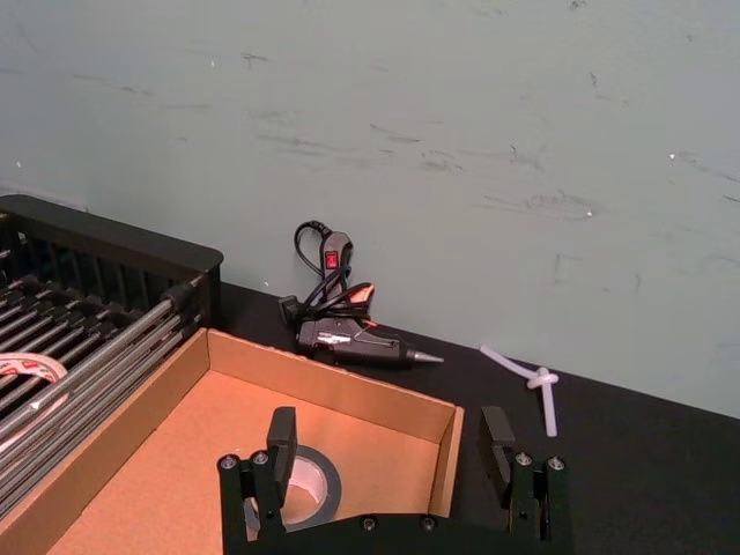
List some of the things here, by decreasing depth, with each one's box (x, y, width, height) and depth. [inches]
1. black soldering iron: [279, 221, 164, 147]; 15.0 in
2. black plastic crate: [0, 195, 223, 131]; 14.4 in
3. metal rod: [18, 321, 50, 31]; 13.5 in
4. white tape roll: [0, 353, 67, 100]; 12.6 in
5. gray tape roll: [244, 445, 97, 87]; 10.9 in
6. cardboard box: [0, 331, 462, 224]; 10.9 in
7. metal rod: [0, 332, 183, 186]; 8.9 in

